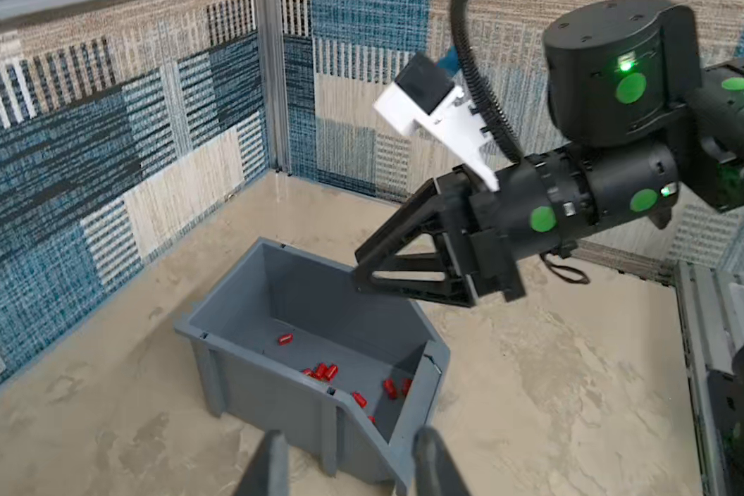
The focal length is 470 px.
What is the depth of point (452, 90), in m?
0.30
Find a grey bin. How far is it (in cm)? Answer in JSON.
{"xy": [286, 290], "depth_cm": 59.7}
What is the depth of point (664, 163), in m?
0.28
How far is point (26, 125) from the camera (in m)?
0.54
